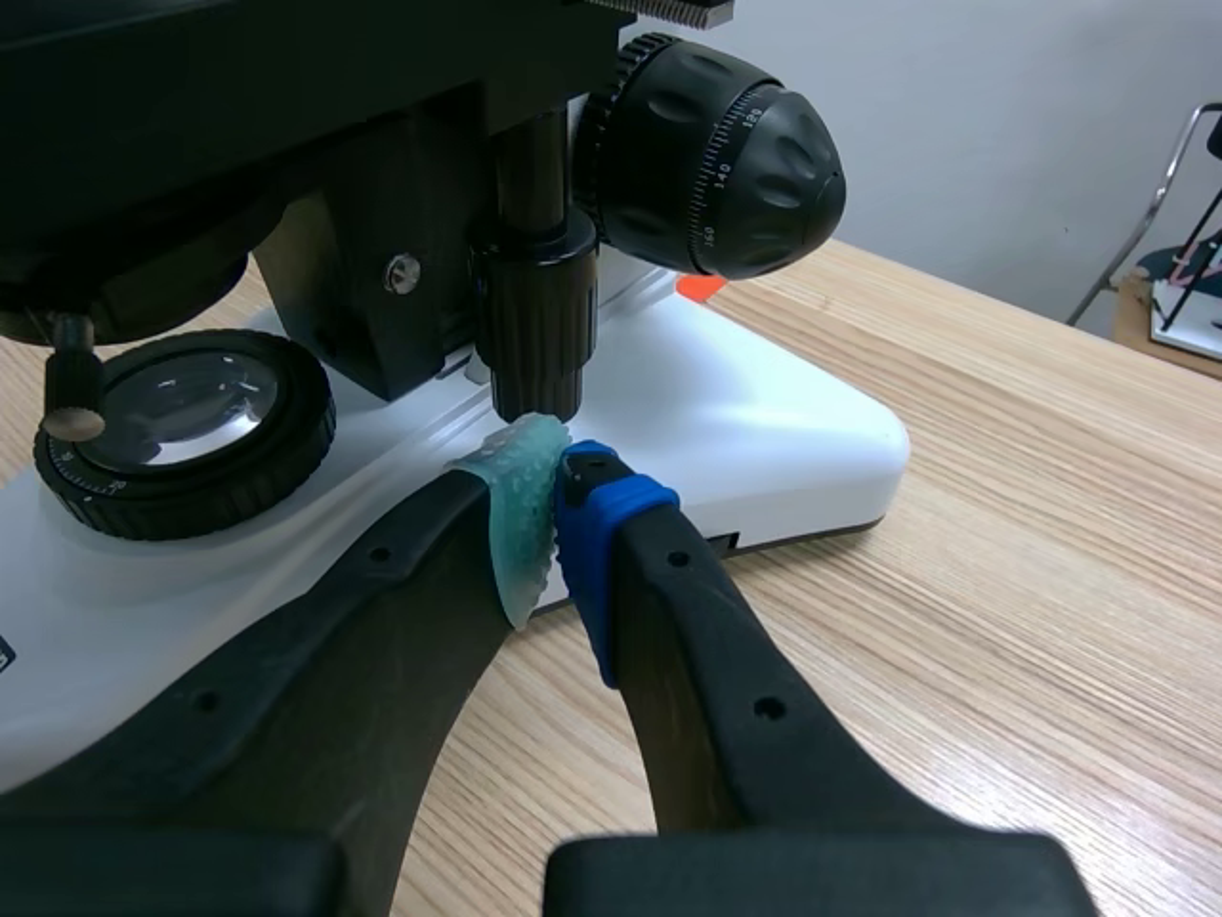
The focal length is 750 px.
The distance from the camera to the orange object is 38 cm.
